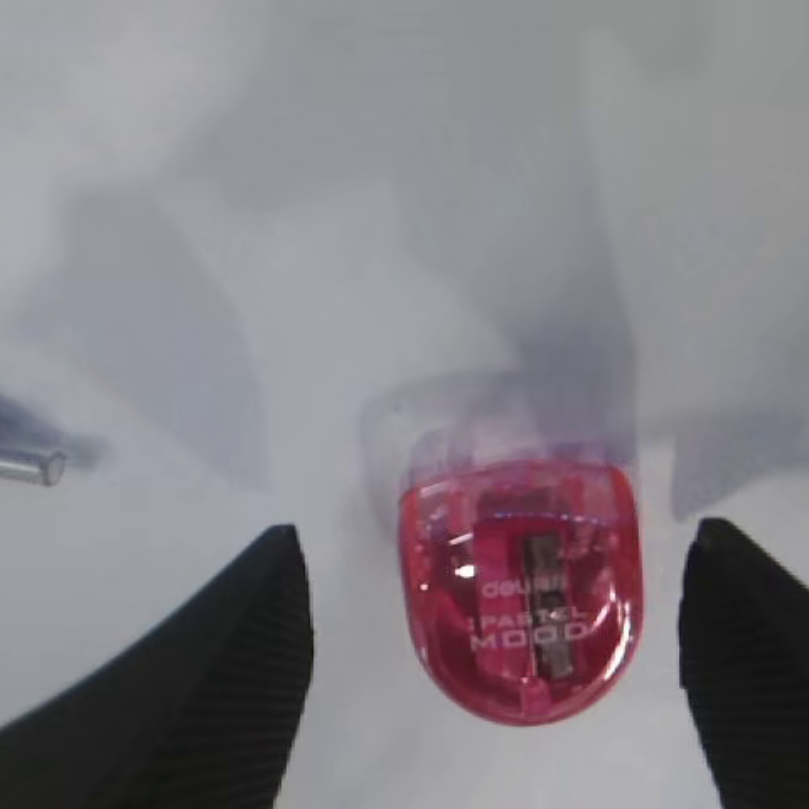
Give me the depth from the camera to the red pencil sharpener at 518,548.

123 millimetres

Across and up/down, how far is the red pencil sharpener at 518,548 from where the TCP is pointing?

Right 4 millimetres, down 1 millimetre

